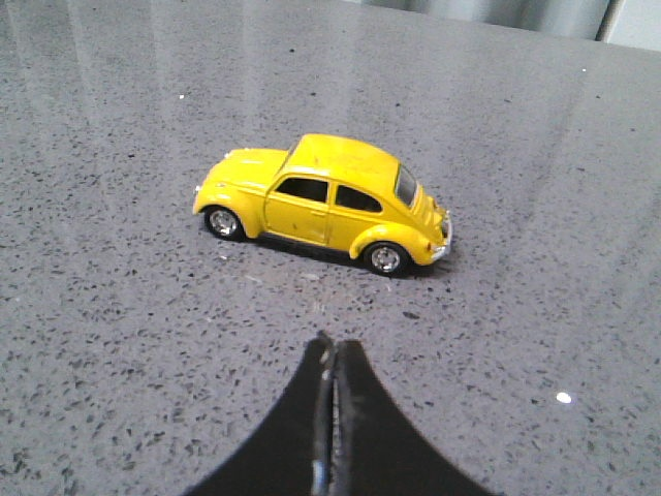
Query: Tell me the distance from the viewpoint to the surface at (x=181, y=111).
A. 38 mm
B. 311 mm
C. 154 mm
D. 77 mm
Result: B
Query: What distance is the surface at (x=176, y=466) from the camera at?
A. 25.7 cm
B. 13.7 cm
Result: B
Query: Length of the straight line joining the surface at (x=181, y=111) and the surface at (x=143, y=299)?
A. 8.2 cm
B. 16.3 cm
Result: B
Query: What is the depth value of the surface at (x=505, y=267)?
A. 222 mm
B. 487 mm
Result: A
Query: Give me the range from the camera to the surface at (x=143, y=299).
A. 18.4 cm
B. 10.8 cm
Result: A
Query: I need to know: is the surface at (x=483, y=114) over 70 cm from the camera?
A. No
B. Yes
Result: A
